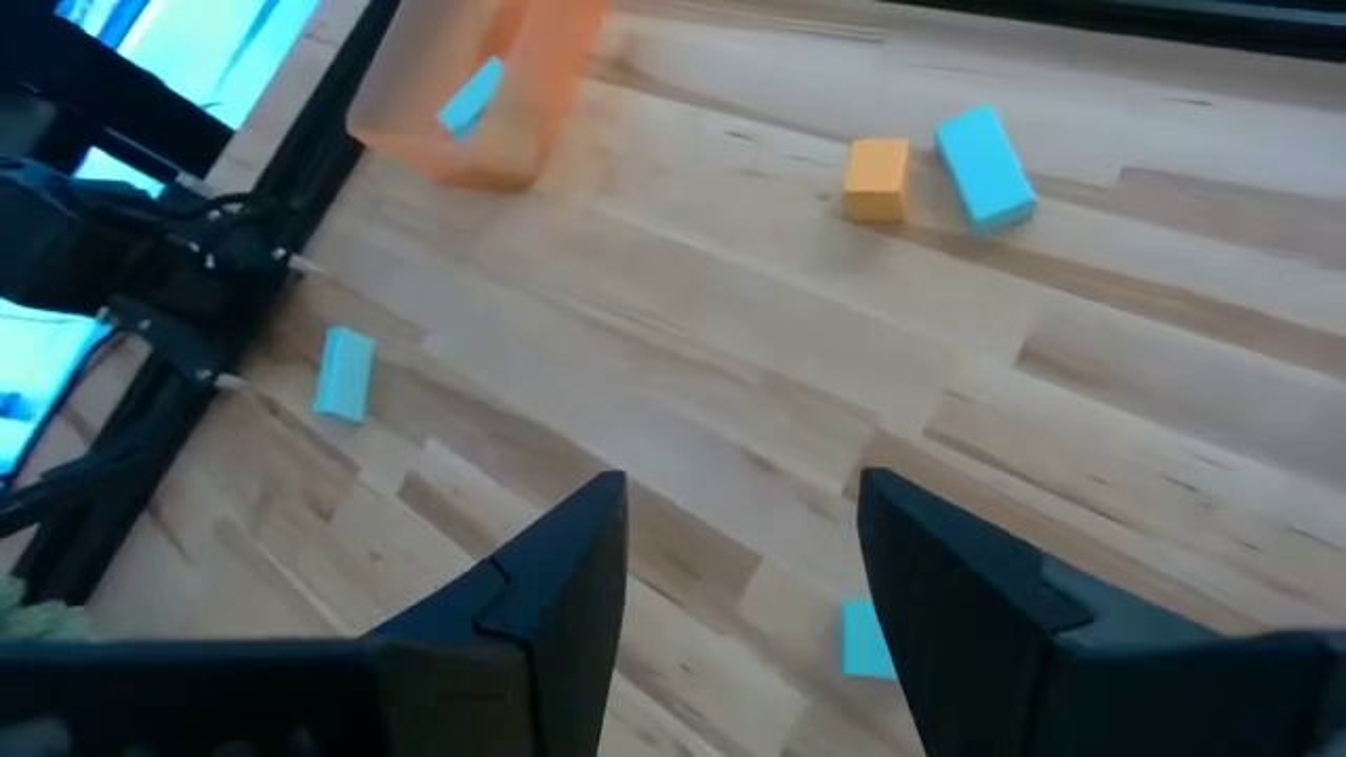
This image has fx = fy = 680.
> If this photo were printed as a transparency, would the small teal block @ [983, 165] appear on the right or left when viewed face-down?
Left.
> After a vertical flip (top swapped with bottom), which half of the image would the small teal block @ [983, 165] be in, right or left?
Right.
